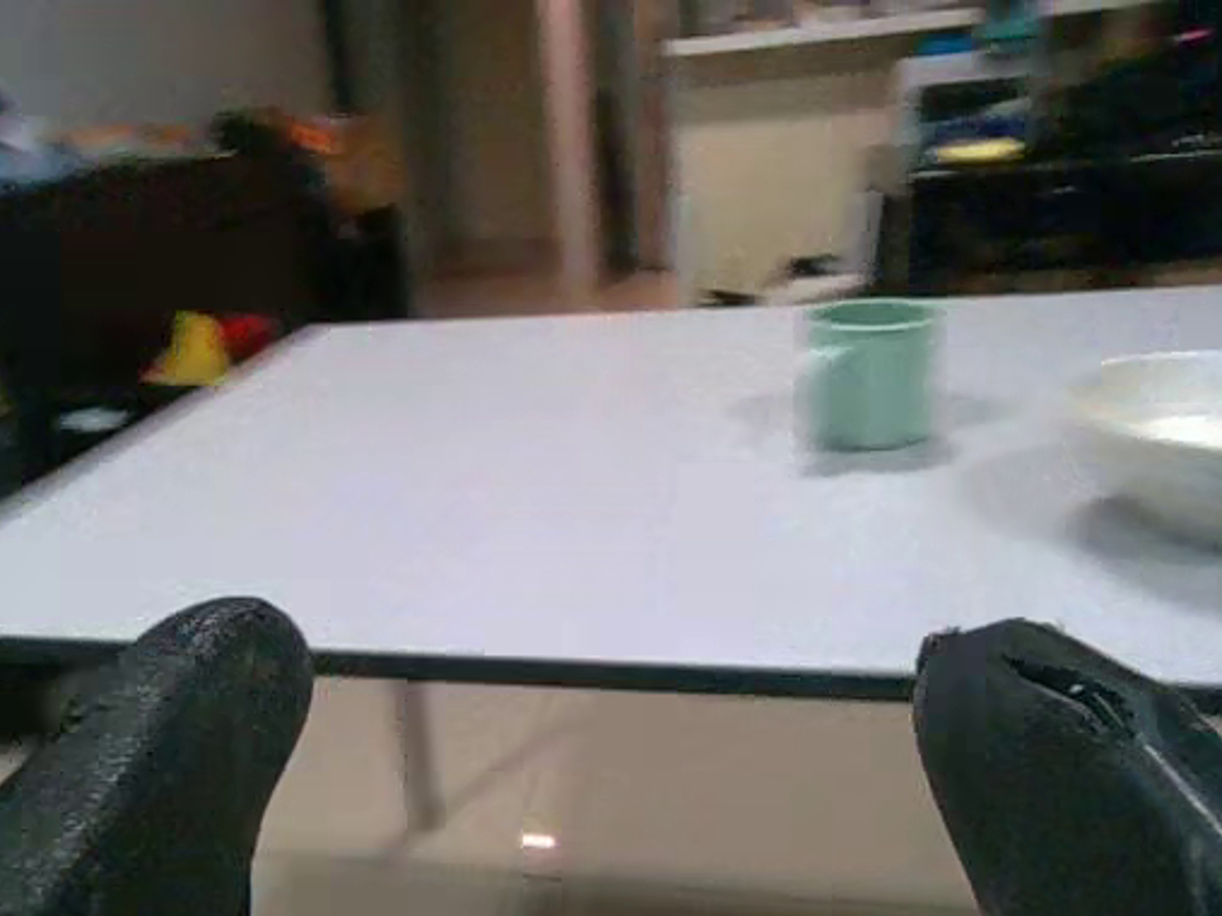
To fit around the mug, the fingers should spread 2.8 inches.
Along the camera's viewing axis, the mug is 21.8 inches out.
